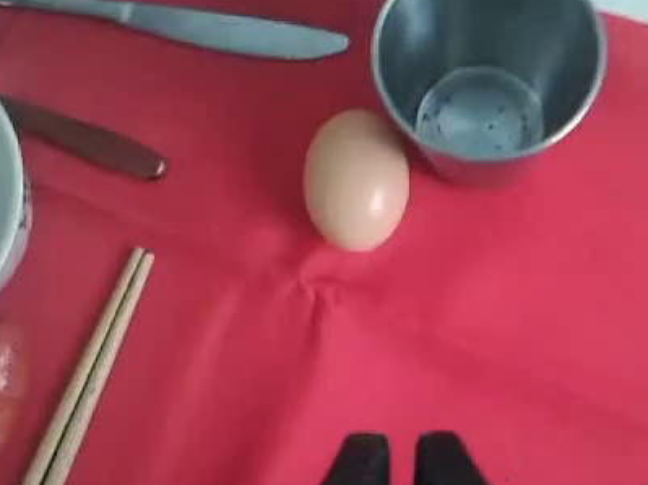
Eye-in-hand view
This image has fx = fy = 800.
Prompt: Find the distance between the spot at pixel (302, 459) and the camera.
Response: 33 centimetres

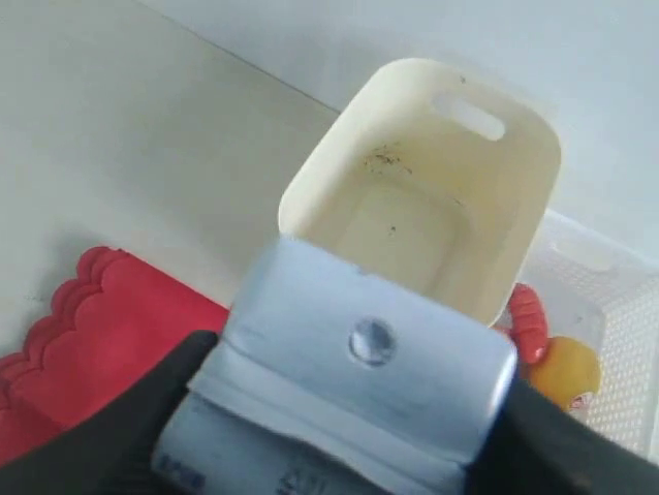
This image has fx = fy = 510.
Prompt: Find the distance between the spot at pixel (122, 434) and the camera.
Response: 8 centimetres

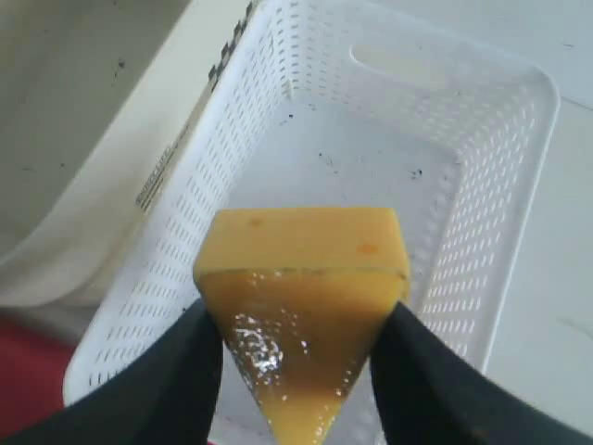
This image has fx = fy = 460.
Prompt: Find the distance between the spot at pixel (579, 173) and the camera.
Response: 29 centimetres

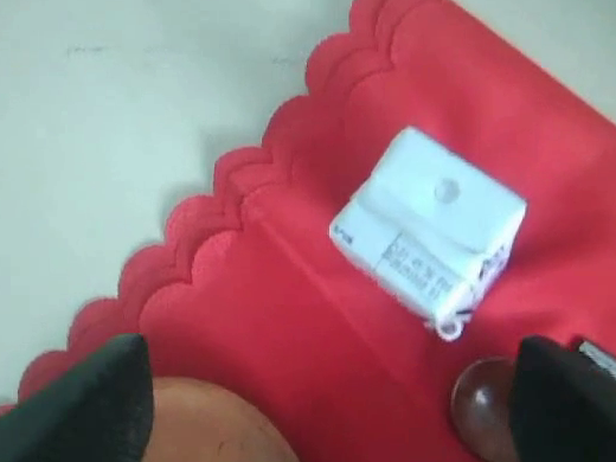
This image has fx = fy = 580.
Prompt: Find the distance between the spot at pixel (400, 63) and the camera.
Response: 27 centimetres

